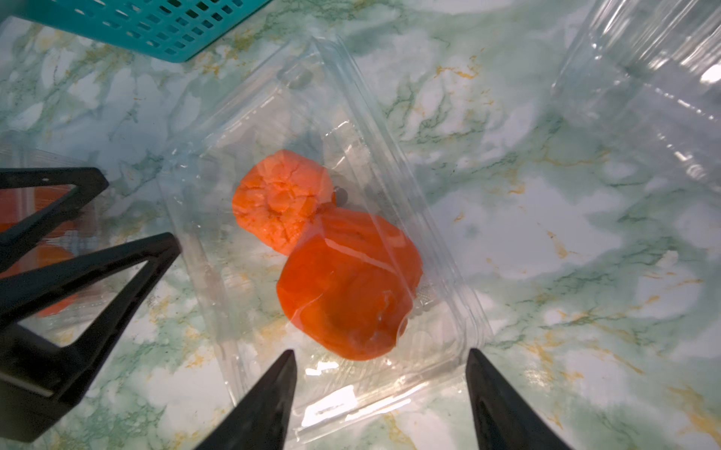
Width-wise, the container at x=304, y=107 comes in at 21 cm.
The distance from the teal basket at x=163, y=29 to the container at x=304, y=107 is 12 cm.
